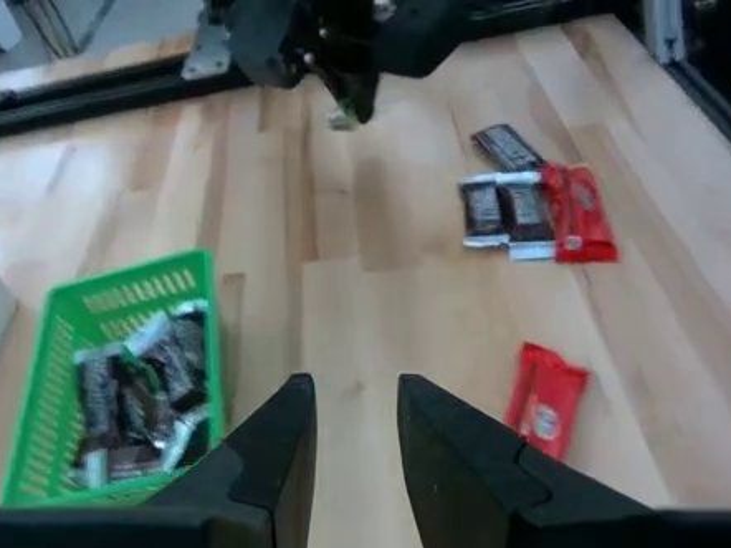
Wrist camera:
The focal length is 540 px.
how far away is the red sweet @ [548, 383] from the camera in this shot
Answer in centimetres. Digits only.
28.7
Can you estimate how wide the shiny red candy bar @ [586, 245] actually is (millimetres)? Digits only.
34
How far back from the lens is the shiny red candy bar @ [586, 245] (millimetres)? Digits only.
341
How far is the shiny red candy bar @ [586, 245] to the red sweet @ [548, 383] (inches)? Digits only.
4.2
